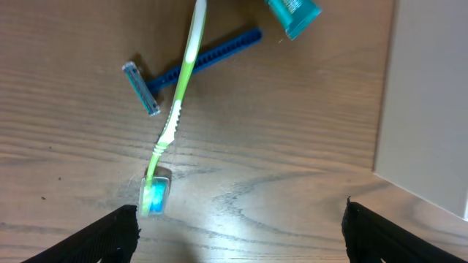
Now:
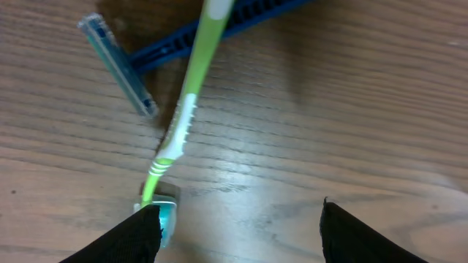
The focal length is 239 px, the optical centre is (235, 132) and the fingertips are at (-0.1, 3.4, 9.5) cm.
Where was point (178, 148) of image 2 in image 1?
[171, 135]
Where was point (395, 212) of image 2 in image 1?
[322, 185]
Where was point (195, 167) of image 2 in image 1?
[182, 155]
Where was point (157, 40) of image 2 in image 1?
[161, 75]
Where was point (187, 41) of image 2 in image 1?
[175, 75]
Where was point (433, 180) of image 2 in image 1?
[340, 158]
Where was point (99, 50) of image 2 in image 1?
[131, 80]
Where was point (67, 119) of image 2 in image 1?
[104, 124]
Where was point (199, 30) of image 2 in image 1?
[181, 69]
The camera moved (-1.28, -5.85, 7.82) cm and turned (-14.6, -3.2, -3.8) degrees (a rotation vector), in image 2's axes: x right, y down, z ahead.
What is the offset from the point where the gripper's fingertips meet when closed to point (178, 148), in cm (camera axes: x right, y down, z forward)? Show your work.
Same point in image 1: (171, 135)
Lens distortion: small
Corrected for the turn = (171, 135) rotated by (14.6, 3.2, 3.8) degrees = (185, 69)
Disparity in y = 69 - 148 = -79 px
Pixels from centre = 69 - 132 = -63 px
Depth = (focal length * move down - pixels from centre * move ahead) / disparity = (239 * (-5.85) - (-63) * 7.82) / (-79) = (-1398.15 - (-492.66)) / (-79) = -905.49 / (-79) = 11.5 cm
Right of the camera = (x - centre x) * depth / focal length = (178 - 235) * 11.5 / 239 = -2.7 cm
Down from the camera = (y - centre y) * depth / focal length = (148 - 132) * 11.5 / 239 = 0.8 cm
From the fingertips = (right, down, depth) - fingertips = (-2.7, 0.8, 11.5) - (-0.1, 3.4, 9.5) = (-2.6, -2.6, 2.0) cm
Is that point where the fingertips would close? no
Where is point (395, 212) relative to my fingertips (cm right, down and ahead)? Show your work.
Same point in image 1: (322, 185)
Lens distortion: small
Corrected for the turn = (322, 185) rotated by (14.6, 3.2, 3.8) degrees = (333, 130)
Disparity in y = 130 - 212 = -82 px
Pixels from centre = 130 - 132 = -2 px
Depth = (focal length * move down - pixels from centre * move ahead) / disparity = (239 * (-5.85) - (-2) * 7.82) / (-82) = (-1398.15 - (-15.64)) / (-82) = -1382.51 / (-82) = 16.9 cm
Right of the camera ~ 11.6 cm
Down from the camera ~ 5.7 cm
From the fingertips = (right, down, depth) - fingertips = (11.6, 5.7, 16.9) - (-0.1, 3.4, 9.5) = (11.7, 2.3, 7.4) cm
Is that point where the fingertips would close? no
